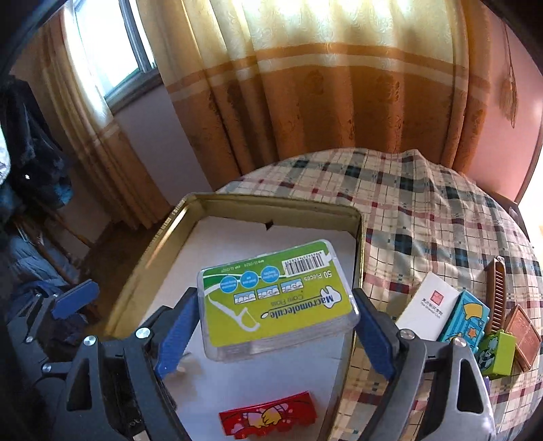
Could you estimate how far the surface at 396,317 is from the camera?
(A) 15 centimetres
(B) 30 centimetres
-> A
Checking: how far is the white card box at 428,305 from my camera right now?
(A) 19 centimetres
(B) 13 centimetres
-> B
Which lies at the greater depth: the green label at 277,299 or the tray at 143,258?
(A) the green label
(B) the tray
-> B
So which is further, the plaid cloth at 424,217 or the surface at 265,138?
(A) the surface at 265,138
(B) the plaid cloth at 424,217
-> A
